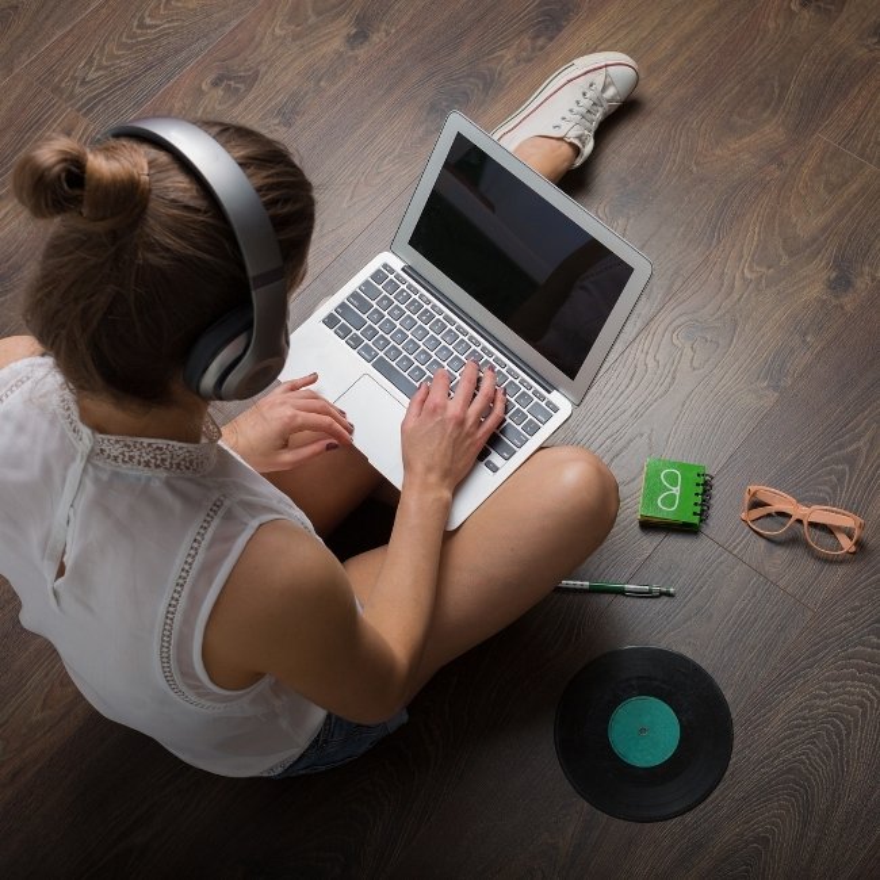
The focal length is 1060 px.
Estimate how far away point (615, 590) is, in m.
1.45
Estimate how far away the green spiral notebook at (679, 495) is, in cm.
147.3
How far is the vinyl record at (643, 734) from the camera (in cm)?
139.9
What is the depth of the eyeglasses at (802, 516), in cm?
146.2
